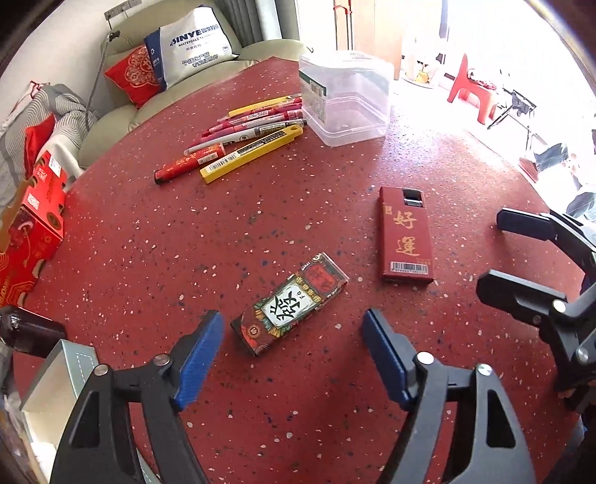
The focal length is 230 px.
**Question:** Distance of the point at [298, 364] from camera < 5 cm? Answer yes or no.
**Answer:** no

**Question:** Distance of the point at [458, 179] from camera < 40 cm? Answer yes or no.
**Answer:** yes

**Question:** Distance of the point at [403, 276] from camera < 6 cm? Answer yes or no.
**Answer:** no

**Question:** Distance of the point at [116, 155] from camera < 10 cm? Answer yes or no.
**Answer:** no

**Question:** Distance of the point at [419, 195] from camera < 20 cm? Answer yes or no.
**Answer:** yes

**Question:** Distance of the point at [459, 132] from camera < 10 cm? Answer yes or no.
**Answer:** no

